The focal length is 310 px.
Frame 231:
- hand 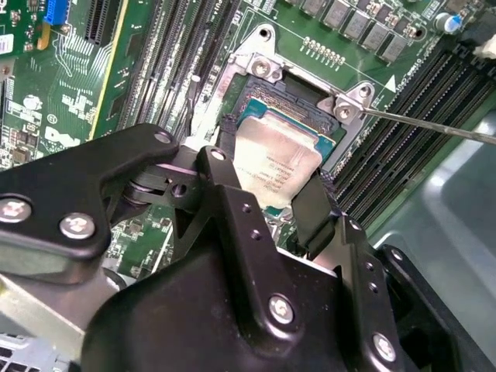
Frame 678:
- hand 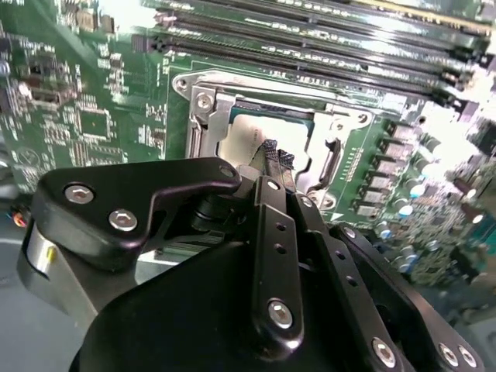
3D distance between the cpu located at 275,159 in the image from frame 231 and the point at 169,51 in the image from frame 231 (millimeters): 70
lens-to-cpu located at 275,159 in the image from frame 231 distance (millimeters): 146
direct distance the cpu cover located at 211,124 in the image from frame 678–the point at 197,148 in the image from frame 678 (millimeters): 16
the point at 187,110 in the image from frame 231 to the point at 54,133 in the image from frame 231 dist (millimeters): 77
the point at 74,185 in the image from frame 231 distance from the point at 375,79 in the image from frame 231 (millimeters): 138
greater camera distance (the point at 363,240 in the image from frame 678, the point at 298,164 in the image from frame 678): point at 298,164 in the image from frame 678
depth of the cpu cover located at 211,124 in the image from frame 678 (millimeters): 156
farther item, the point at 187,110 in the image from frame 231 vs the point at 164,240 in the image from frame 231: point at 164,240 in the image from frame 231
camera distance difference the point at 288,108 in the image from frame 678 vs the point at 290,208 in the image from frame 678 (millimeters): 35
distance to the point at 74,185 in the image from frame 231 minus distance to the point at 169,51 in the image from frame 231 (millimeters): -73
